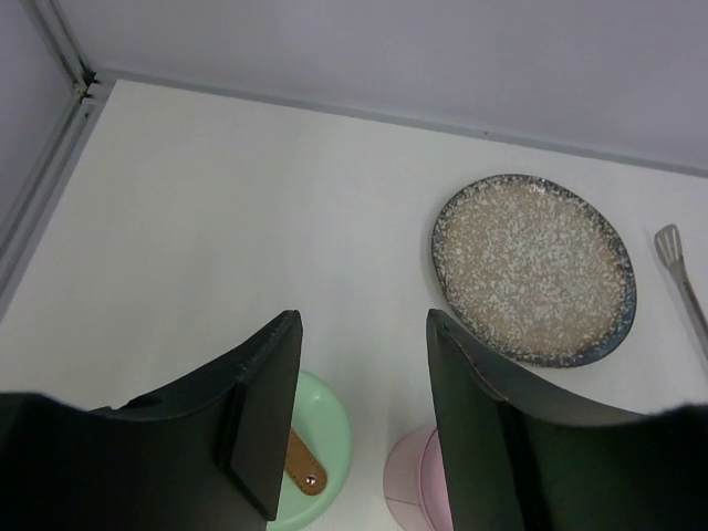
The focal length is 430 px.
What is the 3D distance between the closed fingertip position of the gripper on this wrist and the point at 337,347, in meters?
0.35

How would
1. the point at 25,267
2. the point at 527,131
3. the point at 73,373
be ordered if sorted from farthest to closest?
the point at 527,131, the point at 25,267, the point at 73,373

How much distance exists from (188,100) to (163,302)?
0.31m

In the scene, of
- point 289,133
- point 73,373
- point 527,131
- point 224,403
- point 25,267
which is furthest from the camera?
point 527,131

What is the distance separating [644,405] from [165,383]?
1.777ft

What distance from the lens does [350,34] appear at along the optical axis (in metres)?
0.56

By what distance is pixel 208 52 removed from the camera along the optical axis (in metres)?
0.59

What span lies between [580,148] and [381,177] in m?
0.34

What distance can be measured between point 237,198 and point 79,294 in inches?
8.27

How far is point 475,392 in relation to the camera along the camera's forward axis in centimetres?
8.2

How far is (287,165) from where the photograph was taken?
0.59 metres

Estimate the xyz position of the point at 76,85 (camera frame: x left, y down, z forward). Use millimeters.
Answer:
(416, -265, 628)

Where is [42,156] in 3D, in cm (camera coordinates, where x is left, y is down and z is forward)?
(42.7, -14.8, 57.4)

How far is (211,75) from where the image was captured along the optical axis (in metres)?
0.63

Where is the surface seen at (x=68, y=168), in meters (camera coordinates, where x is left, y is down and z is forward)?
(0.377, -0.126, 0.553)

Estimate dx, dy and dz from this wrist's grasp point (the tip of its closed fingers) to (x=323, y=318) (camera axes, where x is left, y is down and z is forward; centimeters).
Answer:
(4.3, 4.0, 35.0)

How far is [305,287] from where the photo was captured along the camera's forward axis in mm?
514

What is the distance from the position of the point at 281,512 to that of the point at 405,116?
0.56 metres

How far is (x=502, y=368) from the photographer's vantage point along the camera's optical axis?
9.2cm

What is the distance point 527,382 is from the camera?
8.5 cm

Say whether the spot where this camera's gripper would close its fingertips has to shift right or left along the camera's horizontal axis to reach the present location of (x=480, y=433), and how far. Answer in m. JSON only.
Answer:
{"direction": "right", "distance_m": 0.021}

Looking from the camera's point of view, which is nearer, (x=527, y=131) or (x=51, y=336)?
(x=51, y=336)

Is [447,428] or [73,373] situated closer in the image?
[447,428]

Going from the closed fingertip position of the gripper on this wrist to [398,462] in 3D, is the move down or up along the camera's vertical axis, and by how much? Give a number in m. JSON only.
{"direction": "down", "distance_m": 0.156}

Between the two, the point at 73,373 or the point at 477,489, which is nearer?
the point at 477,489

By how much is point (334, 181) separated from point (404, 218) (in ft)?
0.35

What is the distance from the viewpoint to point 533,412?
6.4cm
